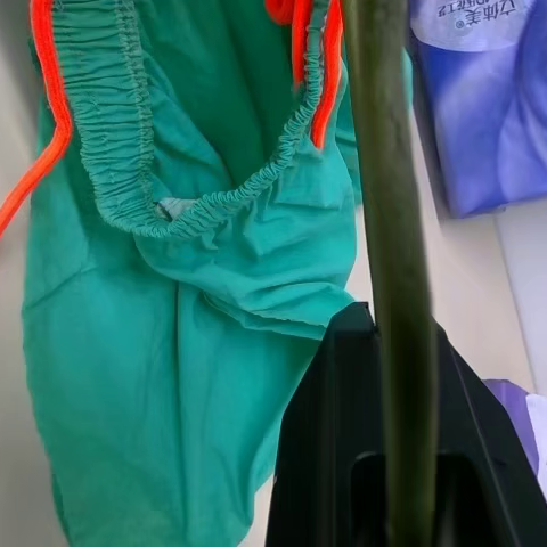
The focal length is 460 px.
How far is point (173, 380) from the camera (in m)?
0.178
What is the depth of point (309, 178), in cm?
16.6
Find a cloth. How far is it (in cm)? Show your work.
Position in the image: (193, 238)
Edge pixels: (26, 273), (348, 273)
Span in pixels = 348 - 26 = 322 px
True span ~ 11.7 cm
Depth = focal length * true span / span in pixels = 460 * 11.7 / 322 = 16.7 cm
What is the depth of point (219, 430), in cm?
18.7
